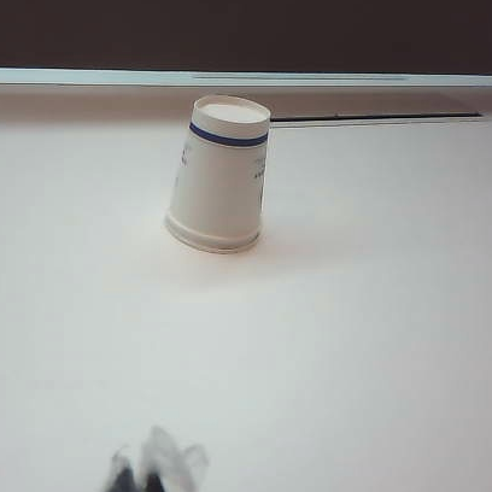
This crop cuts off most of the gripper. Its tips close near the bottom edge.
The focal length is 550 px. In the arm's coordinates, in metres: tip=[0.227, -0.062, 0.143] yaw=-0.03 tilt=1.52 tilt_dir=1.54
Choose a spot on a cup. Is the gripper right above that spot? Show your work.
Cup: at (216, 206)
Where the gripper would land: below the image
Error right in the image ~ 0.033 m
Error up in the image ~ 0.293 m
Image right, in the arm's axes = (cos(yaw), sin(yaw)) = (cos(-0.03), sin(-0.03)) = (1.000, -0.030)
Image up, in the arm's axes = (-sin(yaw), cos(yaw)) = (0.030, 1.000)
Move = error right * image right + error up * image up = 0.033 * (1.000, -0.030) + 0.293 * (0.030, 1.000) = (0.042, 0.292) m
New position = tip + move = (0.227, -0.062) + (0.042, 0.292) = (0.269, 0.230) m
Length of the move = sqrt(0.042**2 + 0.292**2) = 0.295 m
Lined up (within 0.02 m)? 0.295 >= 0.02, so no
